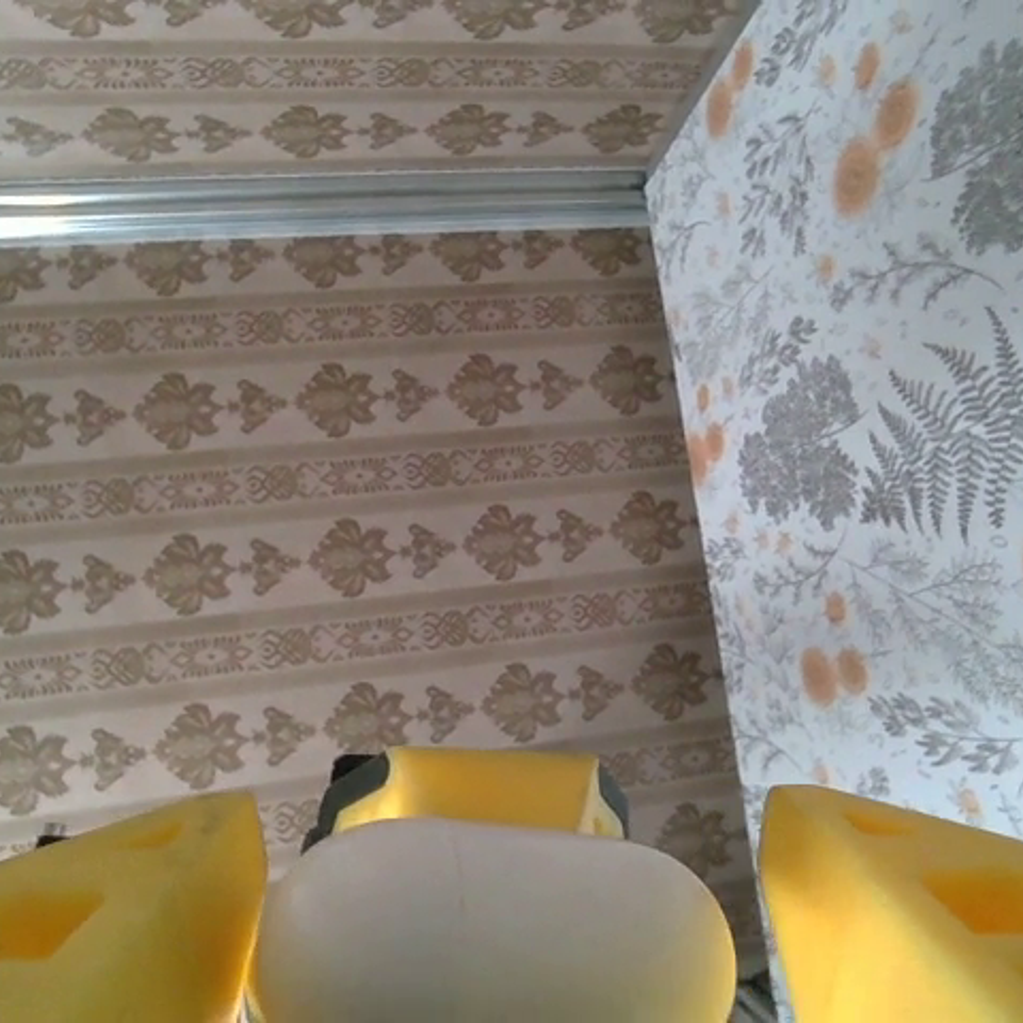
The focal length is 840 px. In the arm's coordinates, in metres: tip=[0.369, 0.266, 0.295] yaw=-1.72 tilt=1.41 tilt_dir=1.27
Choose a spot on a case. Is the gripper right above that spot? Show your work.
Case: pixel (495, 928)
Going straight down, the gripper lands at: (513, 827)
Offset right in the picture ~ 0.012 m, after correcting for the viewing angle (in raw pixels, the point is left of the landing spot)
Offset up in the picture ~ -0.001 m
Picture right, in the arm's axes = (cos(yaw), sin(yaw)) = (cos(-1.72), sin(-1.72)) = (-0.149, -0.989)
Picture up, in the arm's axes = (-sin(yaw), cos(yaw)) = (0.989, -0.149)
Move = offset right * picture right + offset up * picture up = 0.012 * (-0.149, -0.989) + (-0.001) * (0.989, -0.149) = (-0.003, -0.012) m
Goal = tip + move = (0.369, 0.266) + (-0.003, -0.012) = (0.366, 0.254) m
Length of the move = sqrt((-0.003)**2 + (-0.012)**2) = 0.012 m
Lined up (within 0.02 m)? 0.012 < 0.02, so yes
